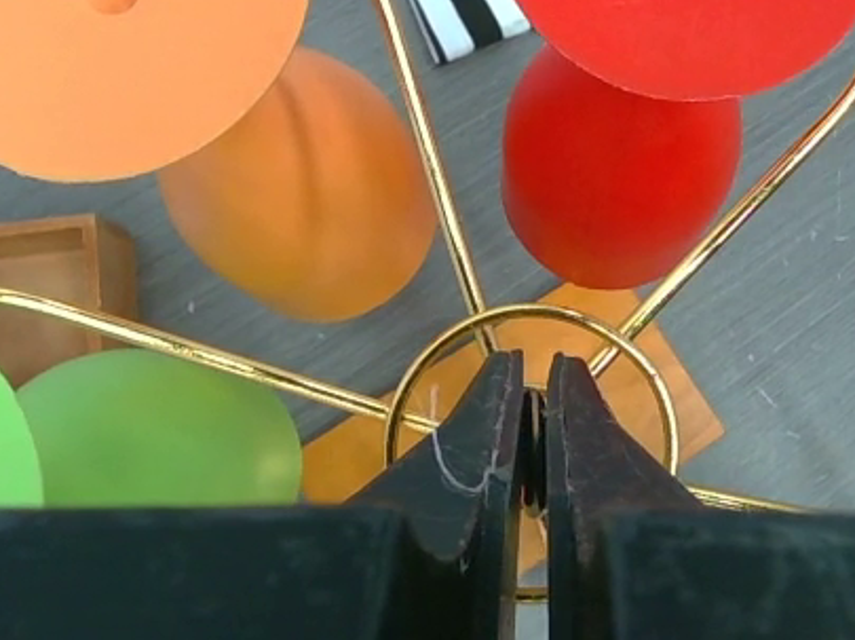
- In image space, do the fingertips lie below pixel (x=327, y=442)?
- No.
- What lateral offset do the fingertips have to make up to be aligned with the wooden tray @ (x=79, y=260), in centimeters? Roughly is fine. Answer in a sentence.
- The side-to-side move that centers the gripper on the wooden tray @ (x=79, y=260) is 26 cm to the left.
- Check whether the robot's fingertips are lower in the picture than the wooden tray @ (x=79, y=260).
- Yes.
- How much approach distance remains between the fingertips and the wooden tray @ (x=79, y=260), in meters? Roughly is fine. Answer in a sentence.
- Ignoring sideways offset, the wooden tray @ (x=79, y=260) is ahead of the fingertips along the gripper's axis by 0.22 m.
